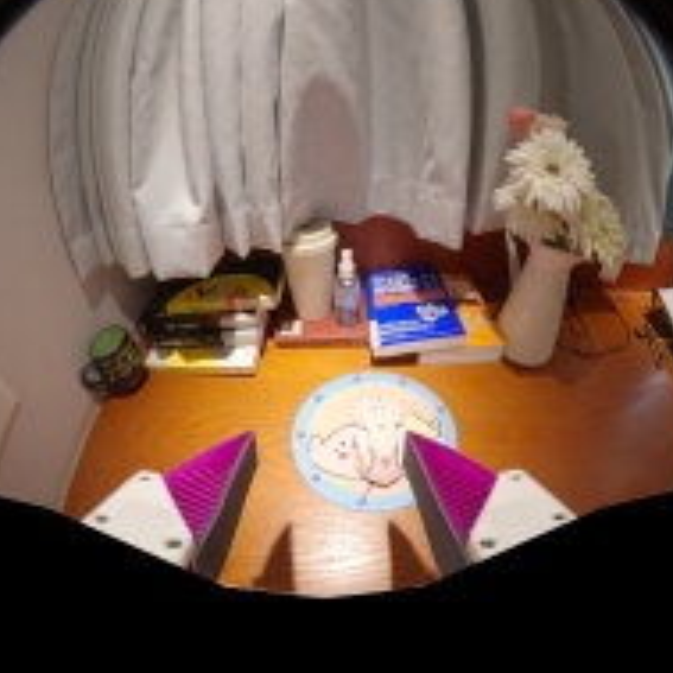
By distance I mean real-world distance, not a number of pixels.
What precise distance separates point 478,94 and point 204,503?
0.530 m

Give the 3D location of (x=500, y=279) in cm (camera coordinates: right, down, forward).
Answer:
(36.5, -12.1, 61.6)

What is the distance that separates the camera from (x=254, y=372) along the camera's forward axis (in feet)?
1.570

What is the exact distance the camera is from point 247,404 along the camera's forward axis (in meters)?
0.445

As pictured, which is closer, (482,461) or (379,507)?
(379,507)

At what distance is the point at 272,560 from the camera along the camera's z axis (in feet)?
0.902

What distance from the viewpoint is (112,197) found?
29.7 cm

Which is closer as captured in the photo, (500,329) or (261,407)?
(261,407)

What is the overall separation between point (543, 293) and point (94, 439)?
0.752 metres

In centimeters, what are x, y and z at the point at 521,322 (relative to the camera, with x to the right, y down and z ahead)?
(29.5, -1.8, 43.3)

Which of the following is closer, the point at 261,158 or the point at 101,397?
the point at 261,158

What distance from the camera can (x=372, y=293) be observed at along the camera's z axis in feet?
1.809

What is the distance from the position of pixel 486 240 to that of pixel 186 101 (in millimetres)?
570

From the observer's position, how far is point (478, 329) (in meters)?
0.483

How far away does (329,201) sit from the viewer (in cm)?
44.3

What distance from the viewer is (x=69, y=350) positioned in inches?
14.22

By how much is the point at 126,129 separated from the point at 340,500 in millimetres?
518

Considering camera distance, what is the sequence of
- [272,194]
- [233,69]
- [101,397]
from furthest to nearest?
[101,397]
[272,194]
[233,69]

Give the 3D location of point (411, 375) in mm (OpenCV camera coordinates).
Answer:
(115, 61, 471)

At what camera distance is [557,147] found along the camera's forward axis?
23.5 cm

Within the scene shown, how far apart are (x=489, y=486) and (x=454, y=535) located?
0.031m

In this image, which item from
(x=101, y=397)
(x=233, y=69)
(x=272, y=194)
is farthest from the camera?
(x=101, y=397)

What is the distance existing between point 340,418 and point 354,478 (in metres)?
0.092
